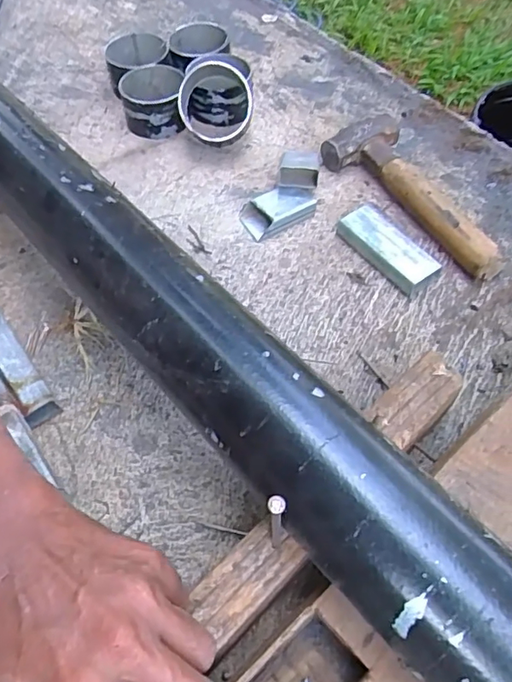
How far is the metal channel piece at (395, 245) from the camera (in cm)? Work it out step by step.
Edges: (348, 213), (428, 283)
Real span ≈ 9.9 cm
Span in the image = √((428 - 348)² + (283 - 213)²) = 106 px
Focal length ≈ 530 px
Depth = focal length × real span / span in the image = 530 × 9.9 / 106 = 49.5 cm
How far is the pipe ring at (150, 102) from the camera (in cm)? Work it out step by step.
Edges: (150, 65), (150, 139)
Real span ≈ 8.4 cm
Span in the image = 139 - 65 = 74 px
Depth = focal length × real span / span in the image = 530 × 8.4 / 74 = 60.2 cm
